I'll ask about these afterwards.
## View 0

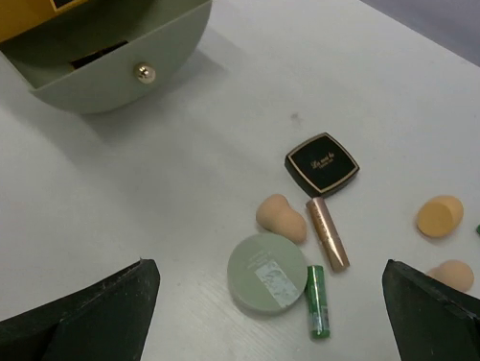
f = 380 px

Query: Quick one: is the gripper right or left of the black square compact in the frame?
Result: Left.
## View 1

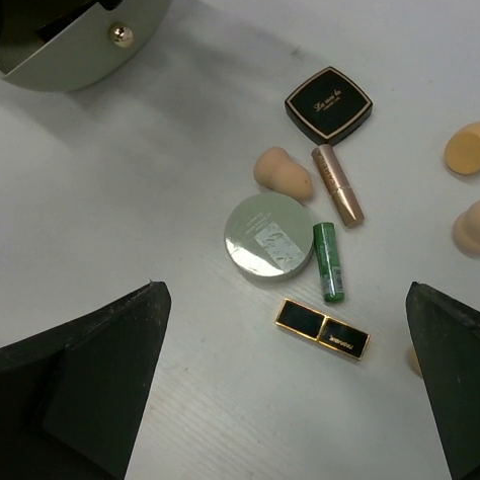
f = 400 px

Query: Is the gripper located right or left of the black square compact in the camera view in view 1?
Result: Left.
